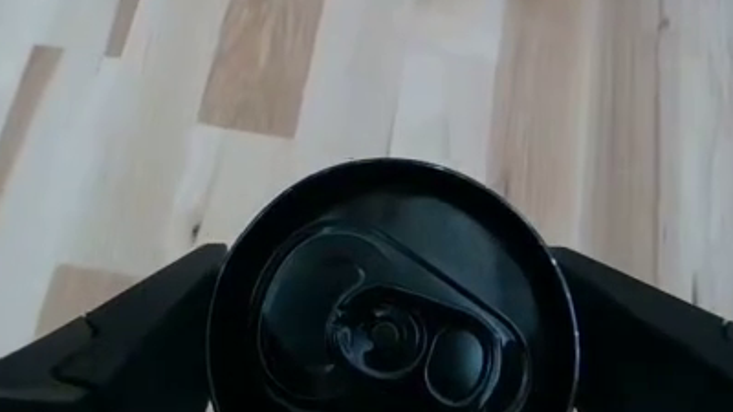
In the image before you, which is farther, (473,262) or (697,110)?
(697,110)

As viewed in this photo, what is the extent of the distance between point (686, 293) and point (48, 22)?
1.061 ft

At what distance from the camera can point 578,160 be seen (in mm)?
276

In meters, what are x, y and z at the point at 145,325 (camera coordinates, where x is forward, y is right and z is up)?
(0.072, -0.027, -0.015)

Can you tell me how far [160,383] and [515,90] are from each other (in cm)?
24.0

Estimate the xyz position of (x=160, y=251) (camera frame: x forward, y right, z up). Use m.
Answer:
(0.258, -0.091, -0.020)

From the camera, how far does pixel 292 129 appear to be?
0.27 metres

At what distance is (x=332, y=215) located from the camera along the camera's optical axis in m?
0.10

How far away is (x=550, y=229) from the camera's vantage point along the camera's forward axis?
267 millimetres

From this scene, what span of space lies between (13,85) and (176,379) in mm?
254

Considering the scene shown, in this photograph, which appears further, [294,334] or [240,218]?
[240,218]

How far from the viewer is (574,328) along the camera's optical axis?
94 mm

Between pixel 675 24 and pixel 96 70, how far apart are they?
284 mm

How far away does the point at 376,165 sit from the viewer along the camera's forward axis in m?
0.10

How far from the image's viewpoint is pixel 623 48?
290 millimetres

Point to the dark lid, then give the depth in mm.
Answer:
(391,330), 89 mm

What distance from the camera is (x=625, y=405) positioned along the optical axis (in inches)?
3.37

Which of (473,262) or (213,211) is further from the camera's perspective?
(213,211)
